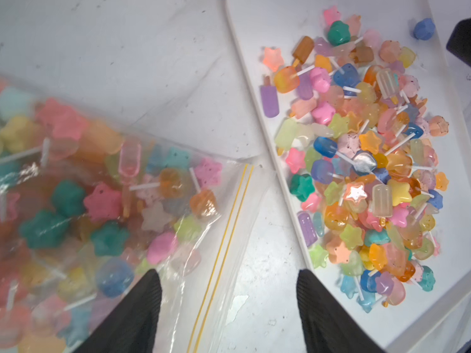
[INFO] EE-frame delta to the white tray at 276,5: 0.042m right, 0.121m up, 0.188m forward
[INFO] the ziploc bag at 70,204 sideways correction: 0.104m left
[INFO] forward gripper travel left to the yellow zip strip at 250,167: 0.107m
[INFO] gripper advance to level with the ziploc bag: 0.047m
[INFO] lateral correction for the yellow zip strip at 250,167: 0.016m right
